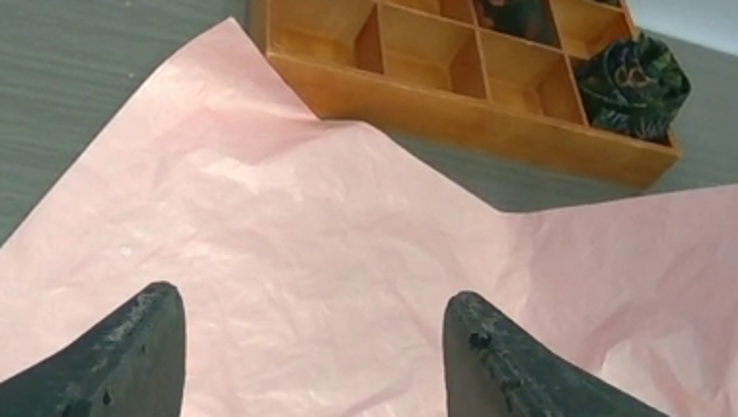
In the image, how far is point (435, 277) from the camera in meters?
0.563

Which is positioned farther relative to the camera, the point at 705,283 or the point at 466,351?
the point at 705,283

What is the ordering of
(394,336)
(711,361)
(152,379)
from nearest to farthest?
1. (152,379)
2. (711,361)
3. (394,336)

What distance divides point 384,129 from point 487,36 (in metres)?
0.119

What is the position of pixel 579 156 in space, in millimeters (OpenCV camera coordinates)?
(163, -40, 666)

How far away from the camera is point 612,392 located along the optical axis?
0.098 meters

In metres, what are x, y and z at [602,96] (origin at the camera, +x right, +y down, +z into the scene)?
(0.181, -0.087, 0.664)

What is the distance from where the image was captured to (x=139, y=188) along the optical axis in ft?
1.671

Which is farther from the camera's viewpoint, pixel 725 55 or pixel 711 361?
pixel 725 55

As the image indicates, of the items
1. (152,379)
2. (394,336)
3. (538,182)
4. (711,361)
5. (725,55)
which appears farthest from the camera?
(725,55)

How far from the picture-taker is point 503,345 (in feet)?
0.373

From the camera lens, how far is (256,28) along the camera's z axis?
61.2 cm

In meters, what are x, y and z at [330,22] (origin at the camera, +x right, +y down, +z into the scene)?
(-0.030, -0.142, 0.645)

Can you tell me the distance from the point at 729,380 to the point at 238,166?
0.317 metres

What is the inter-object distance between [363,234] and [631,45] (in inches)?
10.95

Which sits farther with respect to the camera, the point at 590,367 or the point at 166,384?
the point at 590,367

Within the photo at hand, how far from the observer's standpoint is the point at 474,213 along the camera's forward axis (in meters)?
0.609

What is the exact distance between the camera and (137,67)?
568 millimetres

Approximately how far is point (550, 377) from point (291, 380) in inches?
15.19

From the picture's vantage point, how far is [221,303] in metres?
0.486

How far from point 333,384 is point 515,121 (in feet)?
0.834

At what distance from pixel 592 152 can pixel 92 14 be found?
0.388 meters

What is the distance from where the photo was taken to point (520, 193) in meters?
0.645
